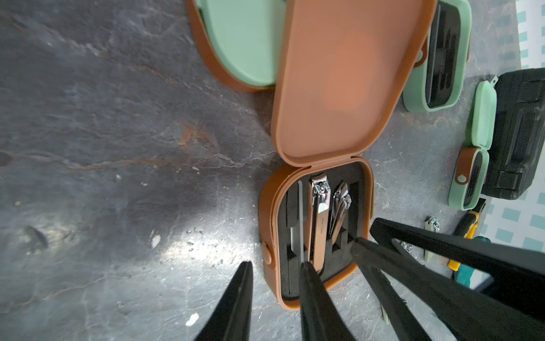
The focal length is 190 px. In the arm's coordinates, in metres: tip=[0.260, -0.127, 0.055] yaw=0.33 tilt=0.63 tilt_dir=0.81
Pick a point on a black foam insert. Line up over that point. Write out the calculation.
Black foam insert: pixel (349, 173)
Spot straight below the gripper: (239, 232)
Gap right in the image ≈ 0.093 m
Gap up in the image ≈ 0.031 m
Image right, in the arm's axes = (cos(yaw), sin(yaw)) = (cos(0.33), sin(0.33)) = (0.946, 0.324)
Image up, in the arm's axes = (-sin(yaw), cos(yaw)) = (-0.324, 0.946)
Move = gap right * image right + gap up * image up = 0.093 * (0.946, 0.324) + 0.031 * (-0.324, 0.946) = (0.078, 0.059) m
Goal = tip + move = (0.260, -0.127) + (0.078, 0.059) = (0.338, -0.068) m
Length of the move = sqrt(0.078^2 + 0.059^2) = 0.098 m
Lined up before moving (within 0.02 m)? 0.098 >= 0.02, so no
